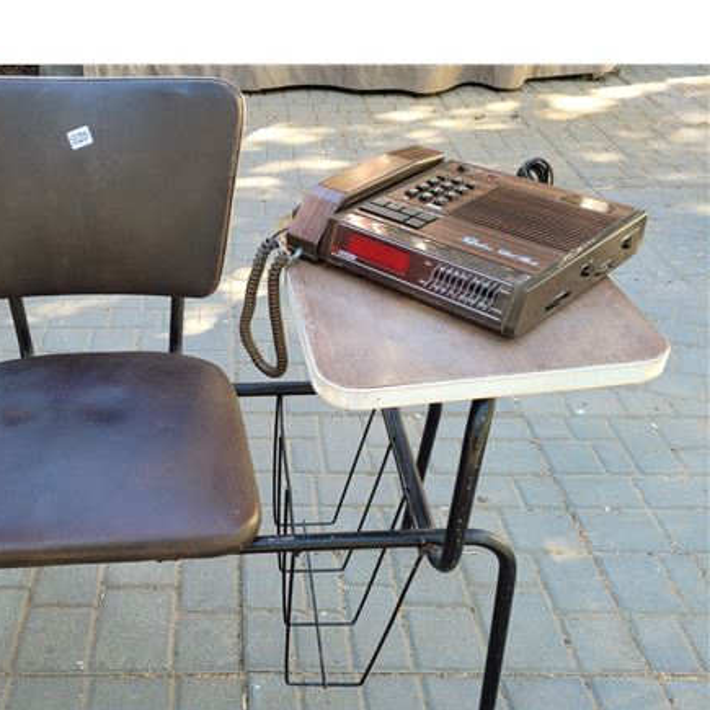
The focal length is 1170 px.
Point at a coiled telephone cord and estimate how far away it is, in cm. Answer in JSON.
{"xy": [271, 306], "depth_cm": 121.0}
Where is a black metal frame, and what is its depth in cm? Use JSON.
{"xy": [320, 542], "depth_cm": 119.0}
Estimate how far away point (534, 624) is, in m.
1.565
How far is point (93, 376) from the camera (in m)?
1.362
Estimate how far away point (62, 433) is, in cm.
127.3
